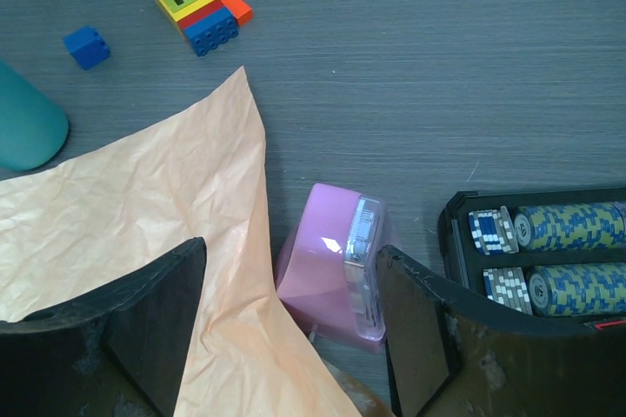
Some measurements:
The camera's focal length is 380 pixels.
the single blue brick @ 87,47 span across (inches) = 1.8
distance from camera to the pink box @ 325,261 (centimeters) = 18.0
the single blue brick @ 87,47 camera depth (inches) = 19.2
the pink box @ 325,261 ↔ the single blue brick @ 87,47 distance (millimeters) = 483
